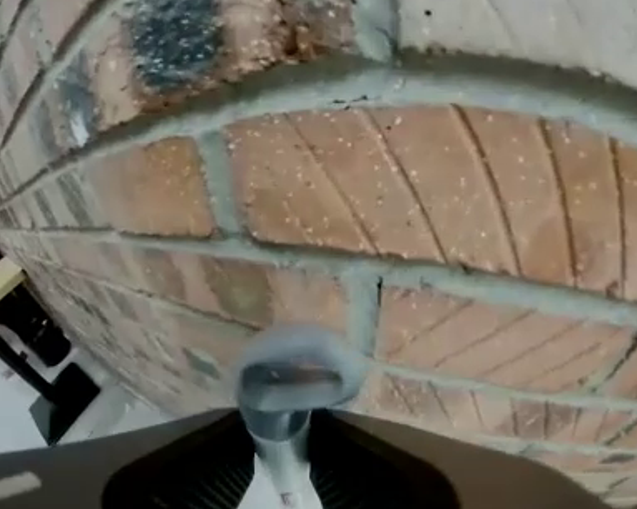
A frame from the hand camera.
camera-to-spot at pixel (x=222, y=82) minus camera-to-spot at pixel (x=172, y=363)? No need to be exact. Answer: -0.20 m
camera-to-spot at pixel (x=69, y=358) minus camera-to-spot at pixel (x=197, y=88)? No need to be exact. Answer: 0.86 m
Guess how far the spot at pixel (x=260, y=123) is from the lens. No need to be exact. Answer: 0.08 m
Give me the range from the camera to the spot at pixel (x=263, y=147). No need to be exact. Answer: 0.08 m
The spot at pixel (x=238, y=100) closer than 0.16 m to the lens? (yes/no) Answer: yes
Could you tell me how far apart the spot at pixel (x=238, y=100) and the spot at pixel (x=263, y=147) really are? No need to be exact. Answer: 0.02 m
